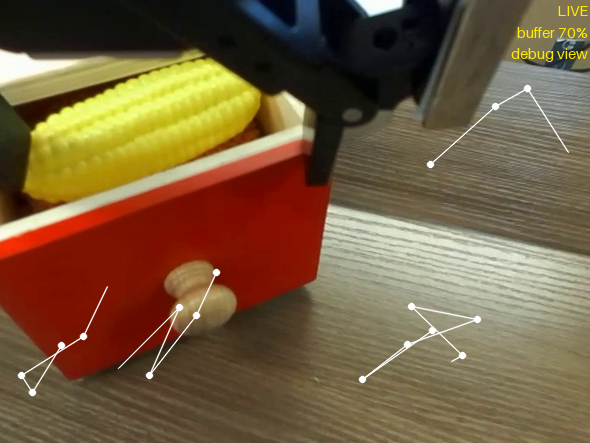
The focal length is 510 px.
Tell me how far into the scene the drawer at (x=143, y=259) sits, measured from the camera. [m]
0.156
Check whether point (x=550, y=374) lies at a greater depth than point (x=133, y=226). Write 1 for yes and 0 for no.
1
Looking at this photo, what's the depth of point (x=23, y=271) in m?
0.135
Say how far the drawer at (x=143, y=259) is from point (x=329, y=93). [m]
0.083
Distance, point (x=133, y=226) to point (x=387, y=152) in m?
0.195
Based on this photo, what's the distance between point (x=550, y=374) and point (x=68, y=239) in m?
0.199
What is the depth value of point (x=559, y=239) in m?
0.269
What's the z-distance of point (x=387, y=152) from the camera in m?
0.304
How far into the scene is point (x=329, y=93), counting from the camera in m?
0.106
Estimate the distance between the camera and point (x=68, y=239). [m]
0.134
